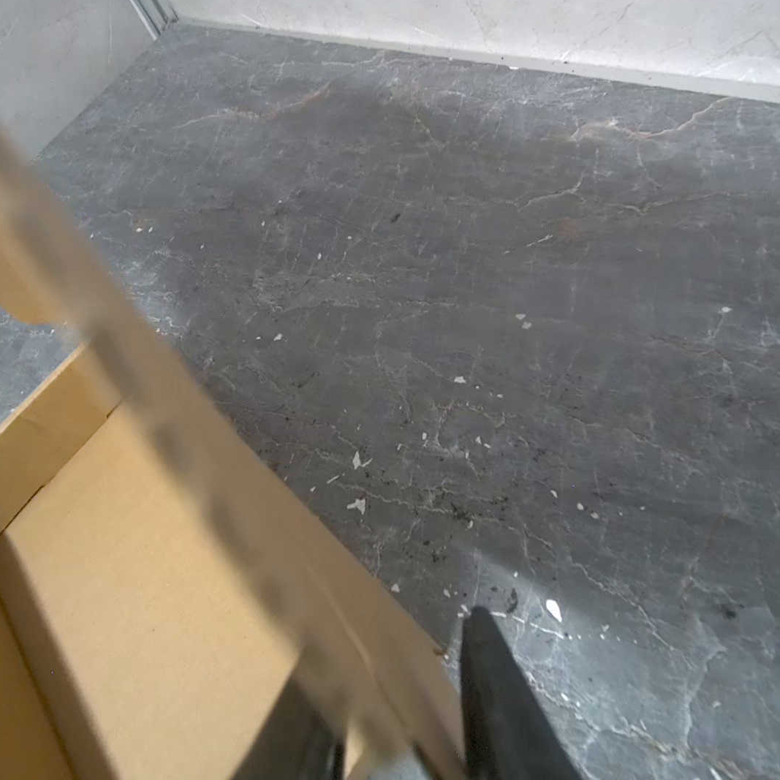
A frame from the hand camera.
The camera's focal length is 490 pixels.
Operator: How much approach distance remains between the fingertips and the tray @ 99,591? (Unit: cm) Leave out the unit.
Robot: 12.8
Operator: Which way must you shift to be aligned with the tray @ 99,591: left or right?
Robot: left
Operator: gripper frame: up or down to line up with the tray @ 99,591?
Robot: down
